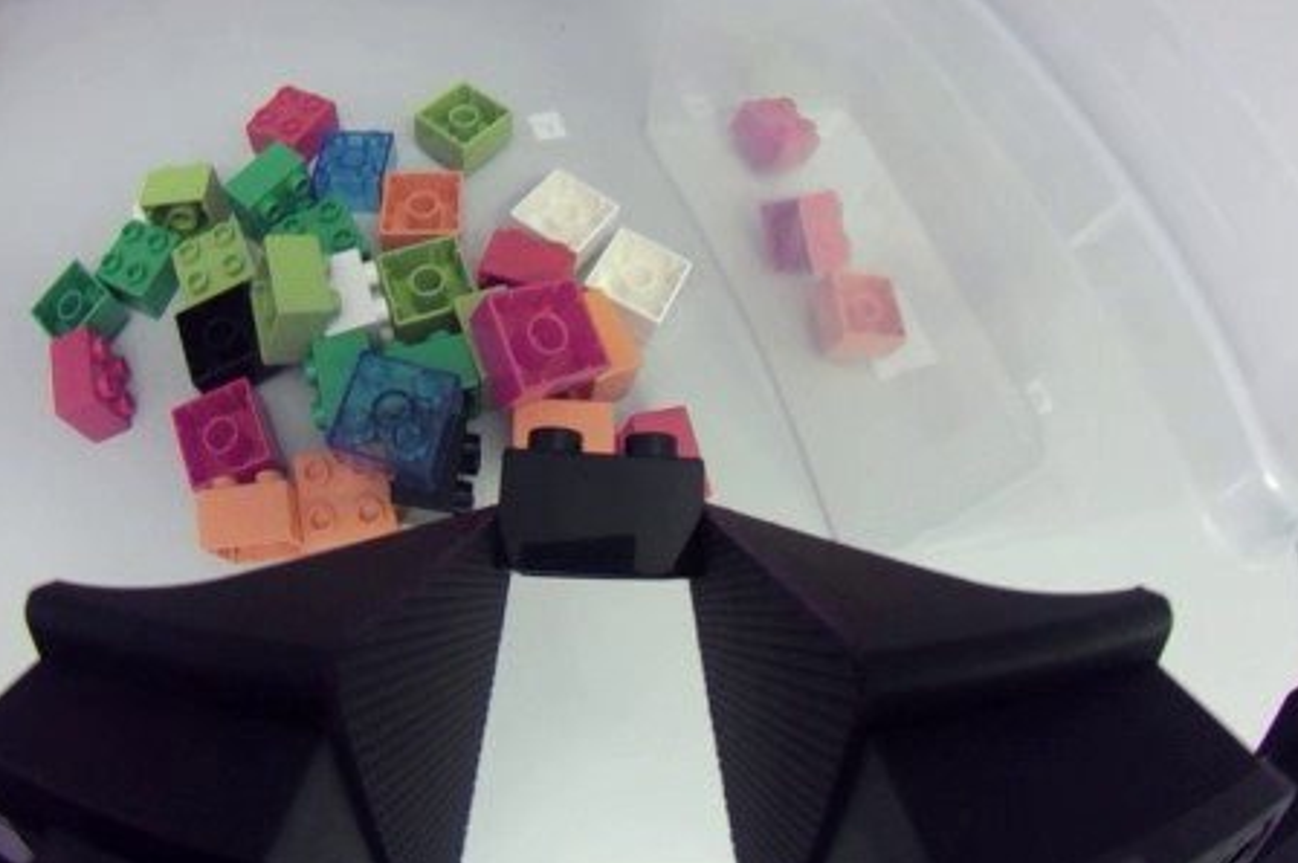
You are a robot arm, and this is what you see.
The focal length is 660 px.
The distance between the camera and the black brick comes out to 0.10 meters.
The black brick is roughly 0.02 meters across.
From one end to the other, the black brick is roughly 0.03 meters.
